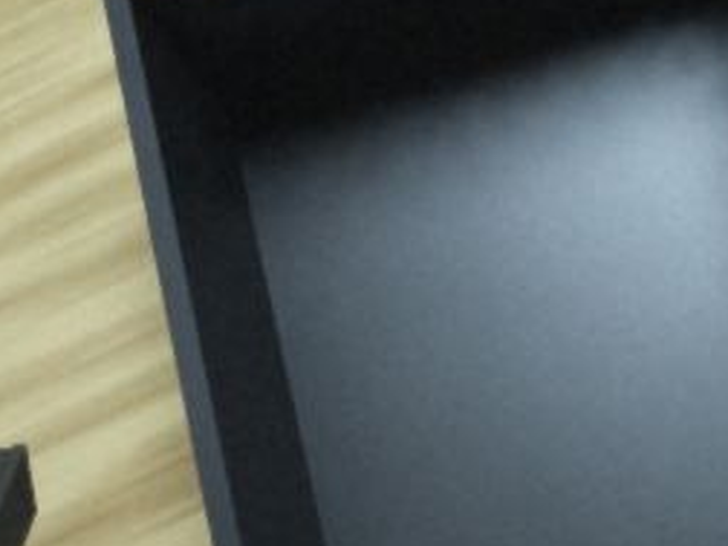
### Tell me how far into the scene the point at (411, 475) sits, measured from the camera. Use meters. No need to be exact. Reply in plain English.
The distance between the lens and the point at (411, 475) is 0.21 m.

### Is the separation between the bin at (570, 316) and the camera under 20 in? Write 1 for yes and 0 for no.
1

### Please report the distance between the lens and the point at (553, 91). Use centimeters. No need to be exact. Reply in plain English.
The range from the camera to the point at (553, 91) is 22 cm.

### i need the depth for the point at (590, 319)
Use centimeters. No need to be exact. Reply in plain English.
Measured from the camera, the point at (590, 319) is 21 cm away.

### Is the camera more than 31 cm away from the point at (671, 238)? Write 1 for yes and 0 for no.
0

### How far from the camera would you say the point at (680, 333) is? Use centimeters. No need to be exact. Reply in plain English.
From the lens, the point at (680, 333) is about 21 cm away.

